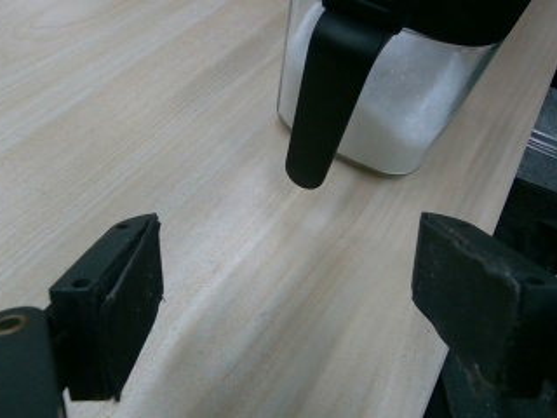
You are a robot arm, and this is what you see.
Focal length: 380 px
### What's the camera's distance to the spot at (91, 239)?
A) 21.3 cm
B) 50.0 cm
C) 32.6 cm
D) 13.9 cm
D

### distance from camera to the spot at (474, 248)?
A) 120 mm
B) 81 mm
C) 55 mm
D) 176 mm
B

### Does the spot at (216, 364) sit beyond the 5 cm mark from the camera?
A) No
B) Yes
B

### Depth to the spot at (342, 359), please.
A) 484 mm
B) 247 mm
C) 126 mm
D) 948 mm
C

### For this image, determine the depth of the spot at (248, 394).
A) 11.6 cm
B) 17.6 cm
A

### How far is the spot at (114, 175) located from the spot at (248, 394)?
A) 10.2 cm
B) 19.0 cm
A

